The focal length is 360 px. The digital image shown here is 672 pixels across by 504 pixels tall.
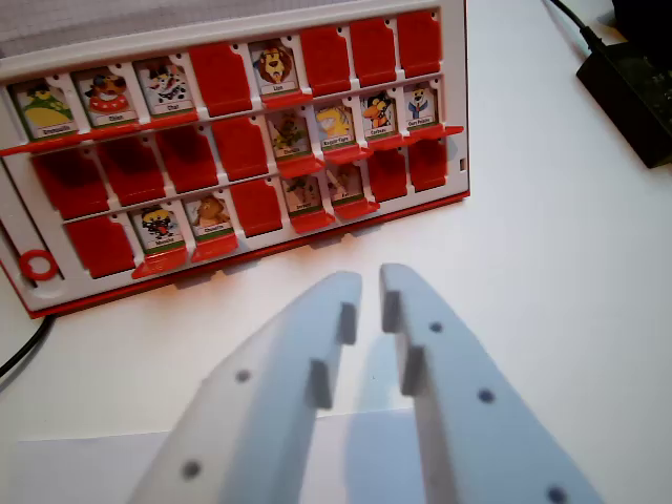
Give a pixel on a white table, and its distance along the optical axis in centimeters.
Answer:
[567,315], 25.2 centimeters

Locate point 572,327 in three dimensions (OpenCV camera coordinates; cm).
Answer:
(15.8, 5.9, 24.8)

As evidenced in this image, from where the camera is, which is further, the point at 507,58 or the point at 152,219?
the point at 507,58

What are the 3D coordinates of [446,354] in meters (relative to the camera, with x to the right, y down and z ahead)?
(0.021, 0.022, 0.072)

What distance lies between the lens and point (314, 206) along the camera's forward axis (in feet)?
0.84

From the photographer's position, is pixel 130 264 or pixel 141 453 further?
pixel 130 264

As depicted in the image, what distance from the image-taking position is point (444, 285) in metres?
0.26

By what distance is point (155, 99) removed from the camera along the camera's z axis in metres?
0.21

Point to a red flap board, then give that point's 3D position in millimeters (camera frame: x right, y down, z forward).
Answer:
(462,158), at (90, -62, 269)

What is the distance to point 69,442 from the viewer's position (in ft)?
0.67

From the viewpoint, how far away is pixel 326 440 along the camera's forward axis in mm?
212

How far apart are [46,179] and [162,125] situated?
6.9cm

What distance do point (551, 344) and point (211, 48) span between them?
0.28 metres

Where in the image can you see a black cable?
[15, 357]

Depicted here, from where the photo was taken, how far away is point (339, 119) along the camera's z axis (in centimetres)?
24.0

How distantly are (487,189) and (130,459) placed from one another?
0.989ft

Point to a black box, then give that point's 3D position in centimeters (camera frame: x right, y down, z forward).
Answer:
[630,95], at (24.8, -12.6, 30.9)

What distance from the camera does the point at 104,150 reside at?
0.20 meters

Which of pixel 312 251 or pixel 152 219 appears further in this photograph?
pixel 312 251

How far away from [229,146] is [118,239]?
0.290 ft

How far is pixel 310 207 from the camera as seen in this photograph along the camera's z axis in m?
0.26
